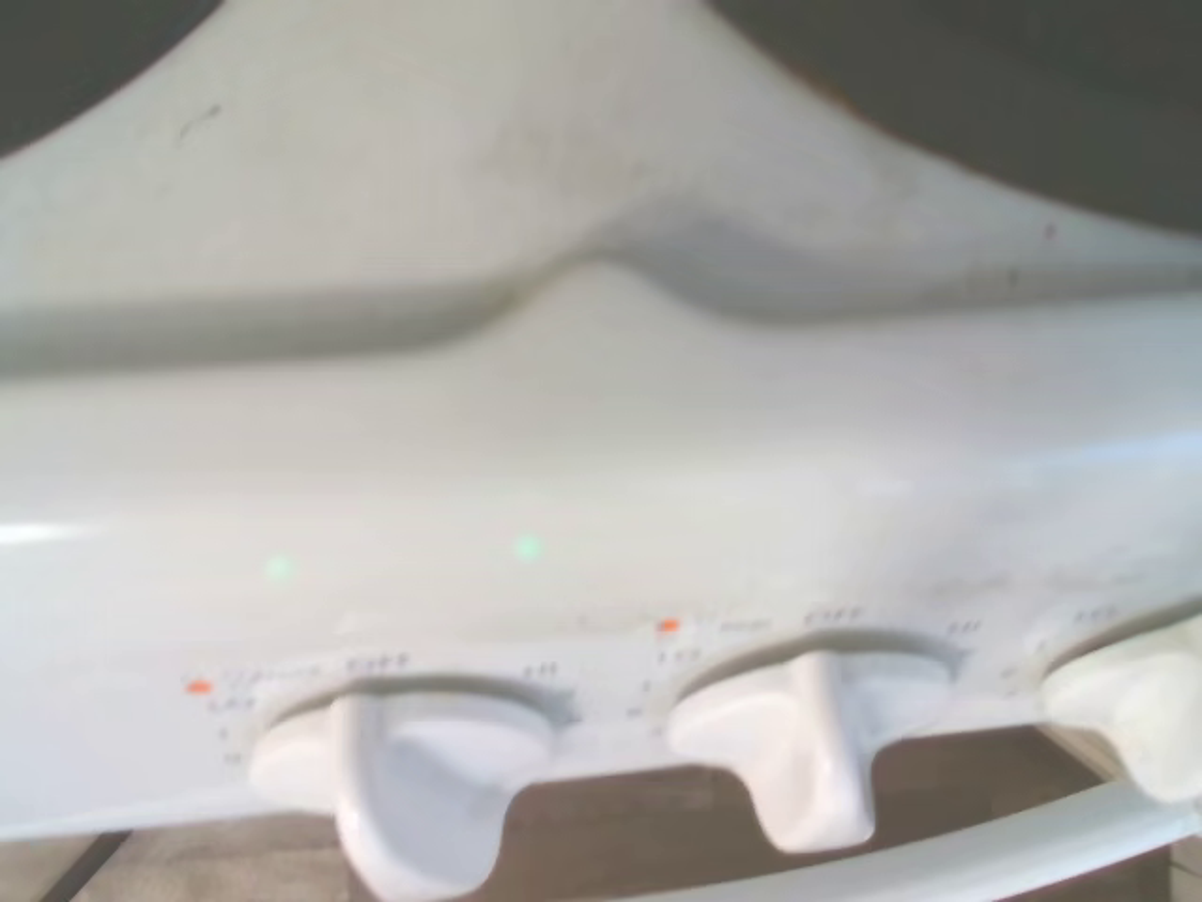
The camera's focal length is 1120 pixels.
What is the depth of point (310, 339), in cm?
14.9
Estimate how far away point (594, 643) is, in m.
0.174
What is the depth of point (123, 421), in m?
0.136
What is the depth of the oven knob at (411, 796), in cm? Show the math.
True span ≈ 4.2 cm
Edge pixels: (267, 796), (511, 796)
Span in pixels = 511 − 267 = 244 px
Distance = focal length × true span ÷ span in pixels = 1120 × 4.2 ÷ 244 = 19.3 cm
